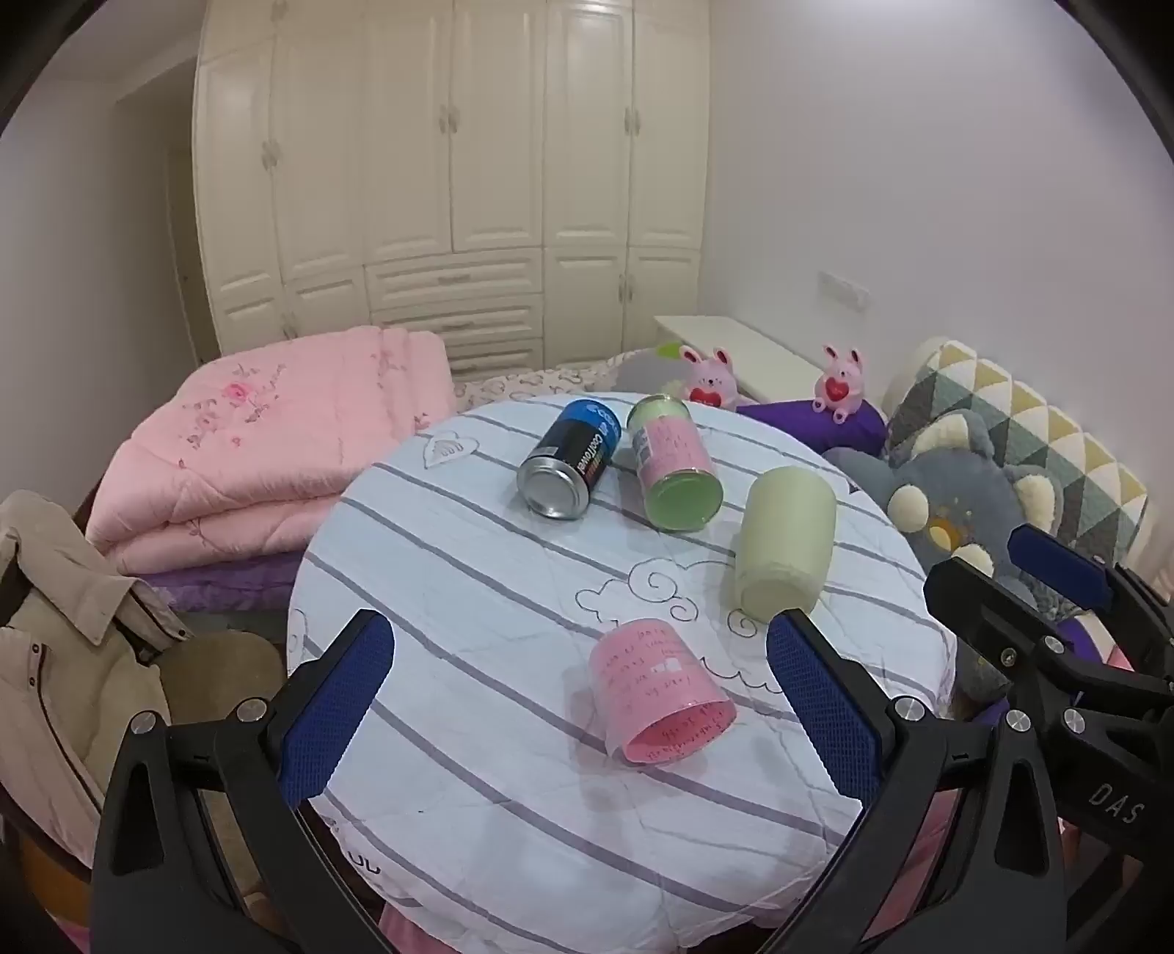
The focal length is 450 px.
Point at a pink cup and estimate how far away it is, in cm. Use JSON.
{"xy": [662, 707], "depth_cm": 18.8}
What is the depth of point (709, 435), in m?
0.500
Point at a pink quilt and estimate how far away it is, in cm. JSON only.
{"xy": [238, 468], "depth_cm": 68.8}
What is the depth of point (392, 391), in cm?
105.8
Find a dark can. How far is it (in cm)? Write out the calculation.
Location: (569, 461)
Edges: (539, 442), (602, 474)
Size in the image = sqrt((602 - 539)^2 + (474 - 442)^2) = 71 px
Actual size: about 5.8 cm
Depth = focal length * actual size / size in the image = 450 * 5.8 / 71 = 36.8 cm
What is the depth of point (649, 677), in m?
0.205
